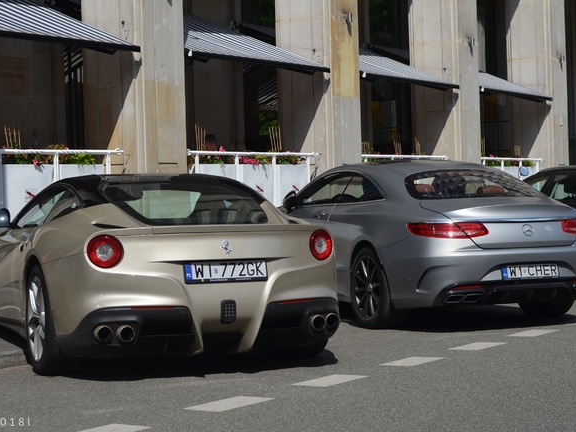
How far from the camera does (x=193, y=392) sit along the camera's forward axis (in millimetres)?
7528

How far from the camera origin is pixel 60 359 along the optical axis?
8.18 metres

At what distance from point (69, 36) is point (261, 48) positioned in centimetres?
634

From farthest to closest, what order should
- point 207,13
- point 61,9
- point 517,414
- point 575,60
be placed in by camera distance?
point 575,60
point 207,13
point 61,9
point 517,414

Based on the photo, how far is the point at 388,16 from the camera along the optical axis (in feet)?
123

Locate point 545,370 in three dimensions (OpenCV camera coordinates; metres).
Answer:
(1.70, 1.02, 8.06)

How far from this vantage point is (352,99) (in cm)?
2613

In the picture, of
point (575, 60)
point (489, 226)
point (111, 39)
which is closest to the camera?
point (489, 226)

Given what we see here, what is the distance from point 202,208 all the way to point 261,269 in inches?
25.7

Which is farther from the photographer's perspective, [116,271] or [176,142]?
[176,142]

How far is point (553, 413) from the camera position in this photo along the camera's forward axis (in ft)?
21.4

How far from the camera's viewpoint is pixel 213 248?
7.89 m

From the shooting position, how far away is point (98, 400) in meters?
7.29

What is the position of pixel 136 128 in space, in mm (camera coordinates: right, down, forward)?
(-2531, -1462, 20330)

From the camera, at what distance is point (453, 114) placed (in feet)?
101

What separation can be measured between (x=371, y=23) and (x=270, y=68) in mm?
5482

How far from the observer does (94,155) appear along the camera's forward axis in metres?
20.8

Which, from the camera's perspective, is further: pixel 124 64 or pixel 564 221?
pixel 124 64

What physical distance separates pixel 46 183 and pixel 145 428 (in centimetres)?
1224

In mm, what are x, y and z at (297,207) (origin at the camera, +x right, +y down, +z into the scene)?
(98, -88, 12540)

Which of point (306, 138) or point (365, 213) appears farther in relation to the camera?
point (306, 138)

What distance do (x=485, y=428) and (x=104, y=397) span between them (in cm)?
245

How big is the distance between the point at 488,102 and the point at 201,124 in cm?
1661
